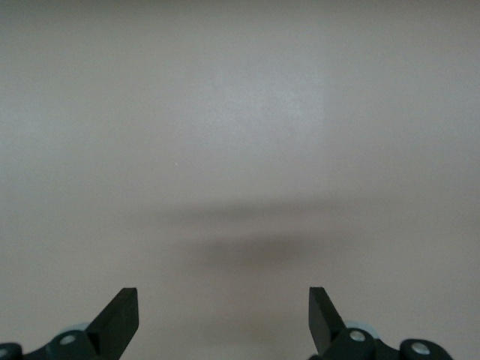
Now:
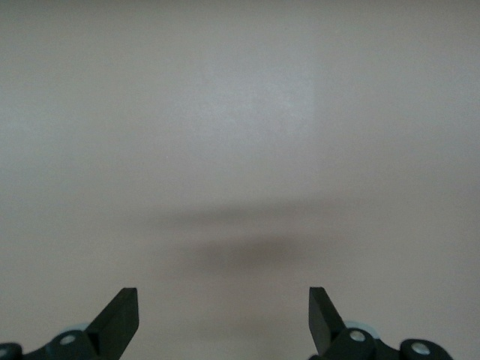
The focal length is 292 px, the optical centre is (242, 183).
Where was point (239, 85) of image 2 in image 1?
[249, 92]
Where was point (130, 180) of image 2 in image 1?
[140, 186]
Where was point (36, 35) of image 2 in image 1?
[49, 43]
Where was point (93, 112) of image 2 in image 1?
[103, 119]
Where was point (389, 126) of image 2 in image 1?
[400, 135]
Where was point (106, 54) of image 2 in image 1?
[116, 61]
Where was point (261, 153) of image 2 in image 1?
[270, 161]
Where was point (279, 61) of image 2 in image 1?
[289, 68]
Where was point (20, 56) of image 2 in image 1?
[33, 63]
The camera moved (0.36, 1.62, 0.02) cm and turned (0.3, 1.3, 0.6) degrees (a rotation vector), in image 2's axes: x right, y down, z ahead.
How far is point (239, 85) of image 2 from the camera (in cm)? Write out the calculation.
In image 1: (249, 92)
Lens distortion: small
With the camera's turn undone = (249, 92) rotated by (-0.3, -1.3, -0.6) degrees = (241, 94)
Shift in y = 94 - 85 = 9 px, too small to triangulate
Estimated depth ≈ 51.3 cm
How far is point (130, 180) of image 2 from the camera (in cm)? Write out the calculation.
In image 1: (140, 186)
Lens distortion: small
With the camera's turn undone = (140, 186) rotated by (-0.3, -1.3, -0.6) degrees = (133, 189)
Shift in y = 189 - 180 = 9 px, too small to triangulate
Estimated depth ≈ 53.8 cm
